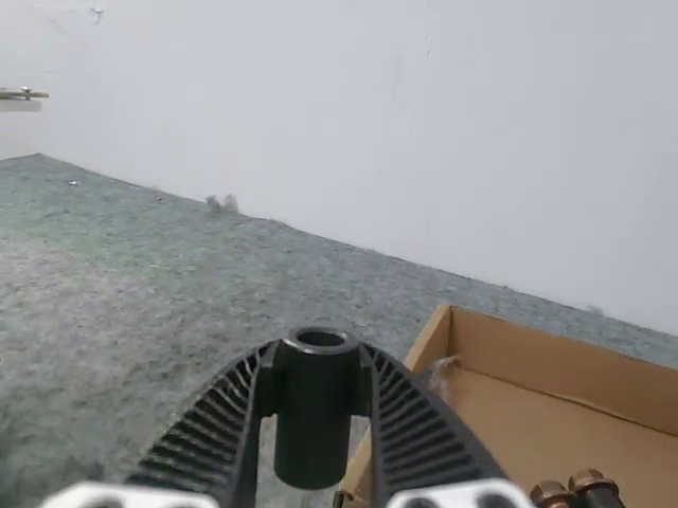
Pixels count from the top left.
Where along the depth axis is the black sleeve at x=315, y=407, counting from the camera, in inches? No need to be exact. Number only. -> 5
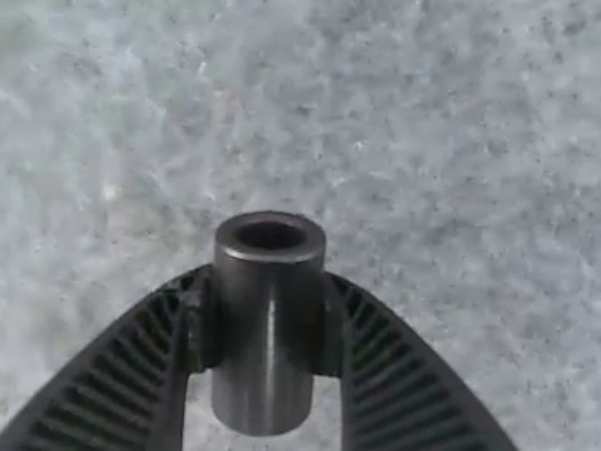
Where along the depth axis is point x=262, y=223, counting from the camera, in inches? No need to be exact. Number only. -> 5
